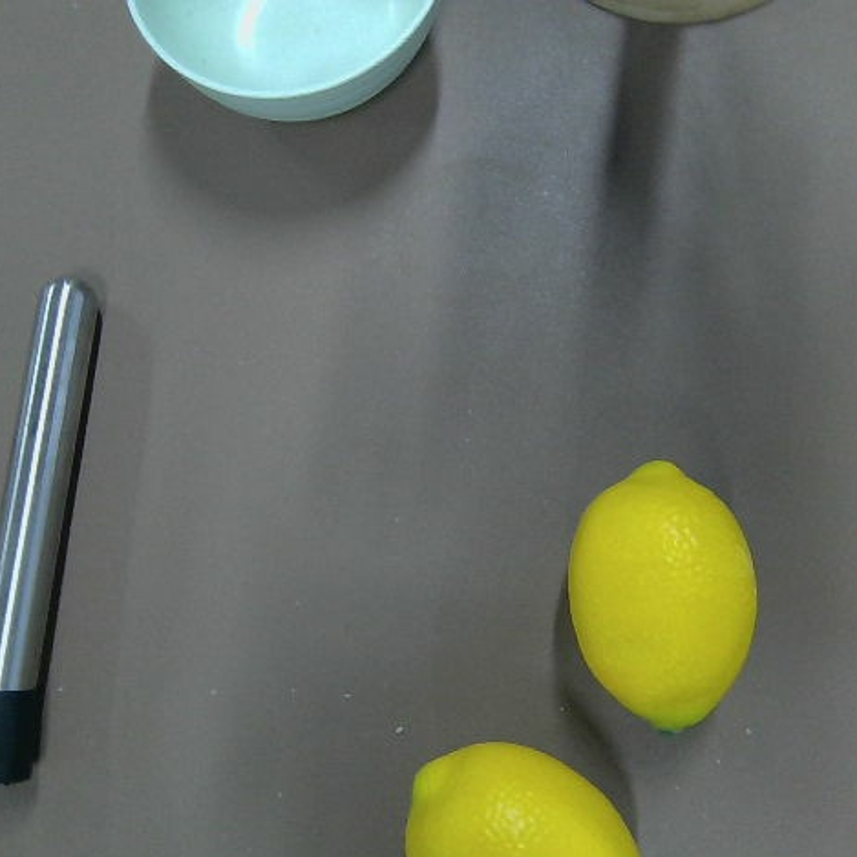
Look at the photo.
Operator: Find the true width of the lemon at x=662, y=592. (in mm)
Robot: Looks like 73 mm.
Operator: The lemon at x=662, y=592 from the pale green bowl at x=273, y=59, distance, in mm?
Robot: Roughly 289 mm.
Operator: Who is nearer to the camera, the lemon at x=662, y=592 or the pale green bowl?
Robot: The lemon, it seems.
